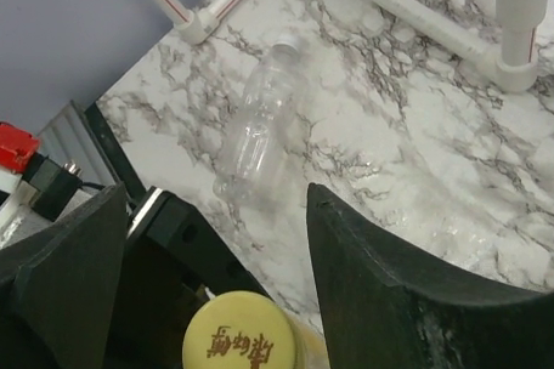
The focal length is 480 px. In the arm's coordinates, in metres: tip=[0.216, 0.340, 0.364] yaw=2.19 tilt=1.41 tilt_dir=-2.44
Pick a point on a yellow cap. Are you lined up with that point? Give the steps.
Yellow cap: pixel (244, 351)
Where the gripper would land, going straight down: (405, 330)
Offset right in the picture ≈ 0.011 m (measured parallel to the ground, though from here the point appears left of the landing spot)
Offset up in the picture ≈ -0.046 m
Picture right, in the arm's axes = (cos(yaw), sin(yaw)) = (cos(2.19), sin(2.19)) = (-0.580, 0.814)
Picture up, in the arm's axes = (-sin(yaw), cos(yaw)) = (-0.814, -0.580)
Move = offset right * picture right + offset up * picture up = 0.011 * (-0.580, 0.814) + (-0.046) * (-0.814, -0.580) = (0.031, 0.036) m
New position = tip + move = (0.216, 0.340) + (0.031, 0.036) = (0.247, 0.376) m
Length of the move = sqrt(0.031^2 + 0.036^2) = 0.048 m
Lined up (within 0.02 m)? 0.048 >= 0.02, so no
